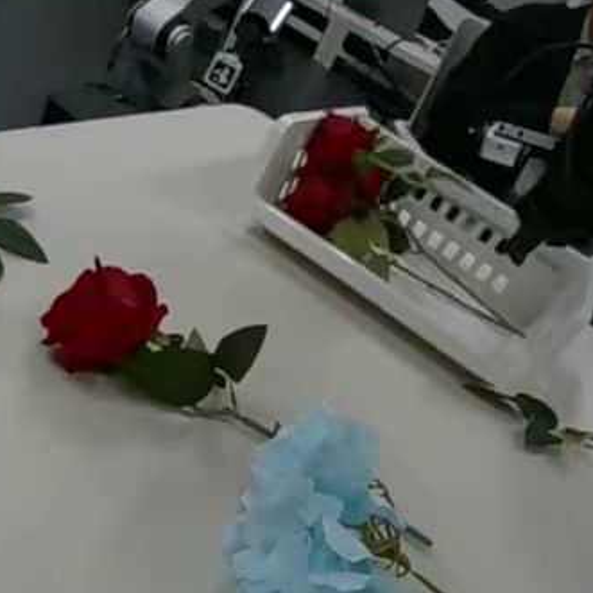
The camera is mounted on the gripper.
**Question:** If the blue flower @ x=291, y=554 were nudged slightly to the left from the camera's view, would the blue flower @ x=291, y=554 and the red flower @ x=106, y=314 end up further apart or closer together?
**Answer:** closer together

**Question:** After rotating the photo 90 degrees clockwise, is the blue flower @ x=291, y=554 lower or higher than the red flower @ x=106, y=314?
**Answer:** lower

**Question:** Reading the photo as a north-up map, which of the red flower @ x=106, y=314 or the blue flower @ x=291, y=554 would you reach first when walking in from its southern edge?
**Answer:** the blue flower

